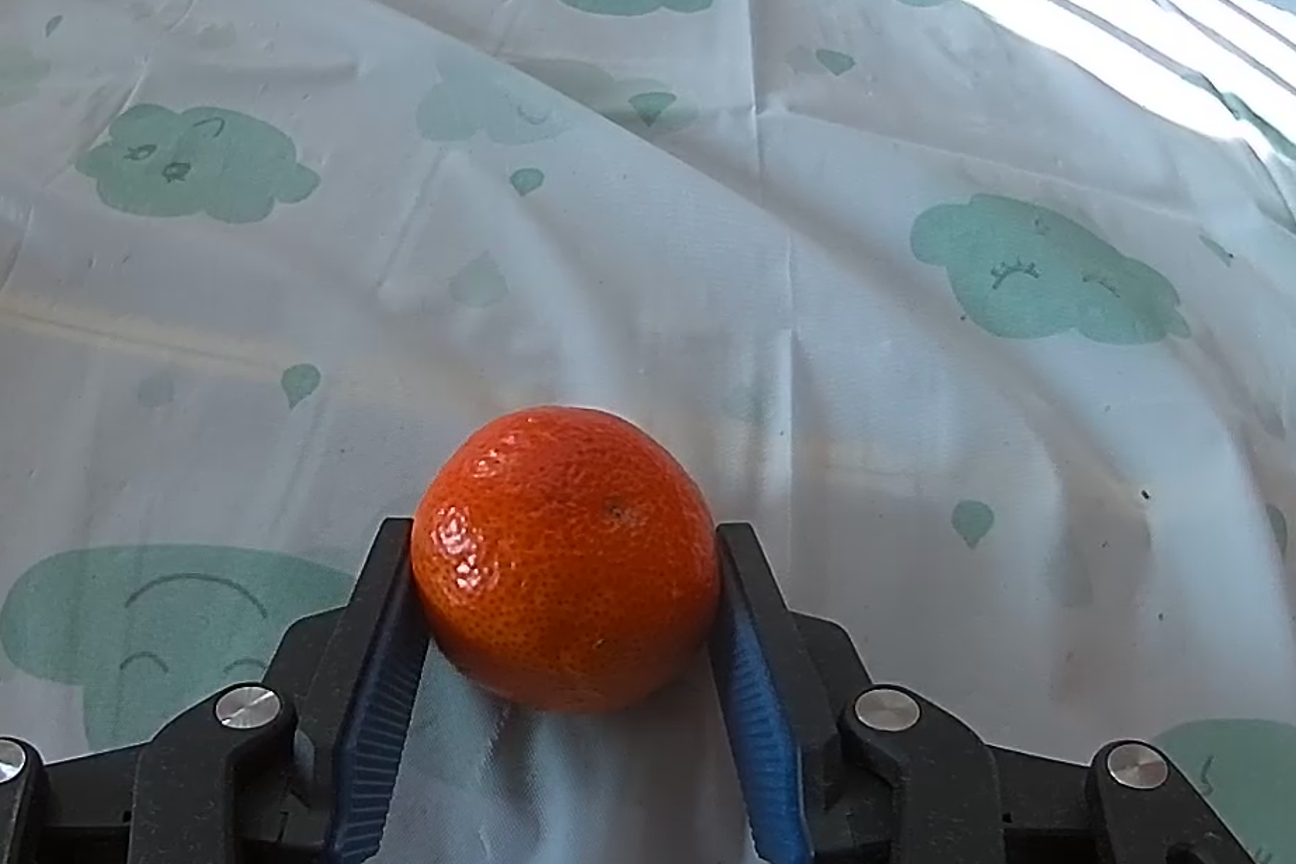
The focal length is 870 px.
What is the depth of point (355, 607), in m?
0.094
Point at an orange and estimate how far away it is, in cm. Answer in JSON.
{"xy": [562, 544], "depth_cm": 9.8}
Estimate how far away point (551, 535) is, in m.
0.098
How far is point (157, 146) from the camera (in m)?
0.194
